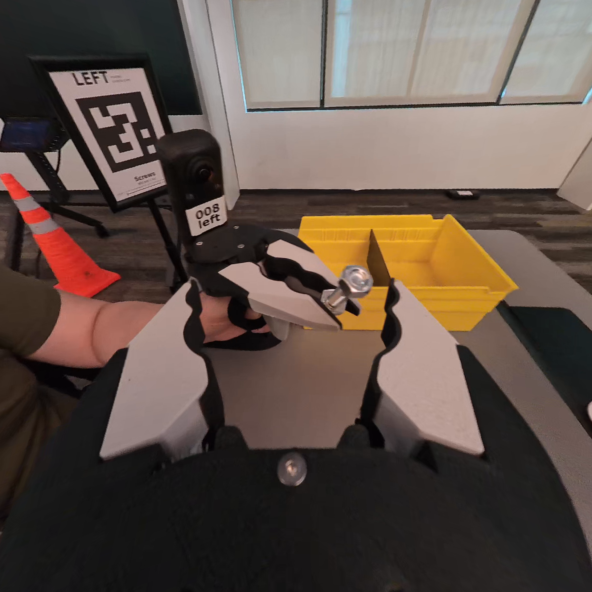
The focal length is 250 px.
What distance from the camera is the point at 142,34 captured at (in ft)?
3.098

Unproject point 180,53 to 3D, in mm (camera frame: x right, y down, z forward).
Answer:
(-454, -951, 974)

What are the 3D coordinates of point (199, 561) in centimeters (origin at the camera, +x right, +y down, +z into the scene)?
(-1.5, 4.2, 3.9)

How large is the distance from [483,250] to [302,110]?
2.511m

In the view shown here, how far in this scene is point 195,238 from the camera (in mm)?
234

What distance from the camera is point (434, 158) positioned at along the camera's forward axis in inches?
97.22

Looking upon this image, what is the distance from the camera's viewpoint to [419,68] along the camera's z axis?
6.879ft

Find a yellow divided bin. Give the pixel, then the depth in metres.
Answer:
(448, 307), 0.349 metres

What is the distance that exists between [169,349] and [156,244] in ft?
7.442

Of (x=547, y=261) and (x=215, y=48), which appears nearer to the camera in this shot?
(x=547, y=261)

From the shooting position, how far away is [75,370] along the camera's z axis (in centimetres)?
40.5

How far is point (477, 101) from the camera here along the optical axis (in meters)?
2.211

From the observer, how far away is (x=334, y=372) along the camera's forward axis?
1.149 feet

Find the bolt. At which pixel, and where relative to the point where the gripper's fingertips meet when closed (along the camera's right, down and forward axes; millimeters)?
(347, 293), offset (30, 12, -16)

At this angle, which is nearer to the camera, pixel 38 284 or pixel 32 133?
pixel 38 284

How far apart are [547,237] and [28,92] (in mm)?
3333

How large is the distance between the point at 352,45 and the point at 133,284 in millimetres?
2535

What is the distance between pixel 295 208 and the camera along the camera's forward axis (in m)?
2.489

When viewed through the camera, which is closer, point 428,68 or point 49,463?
point 49,463
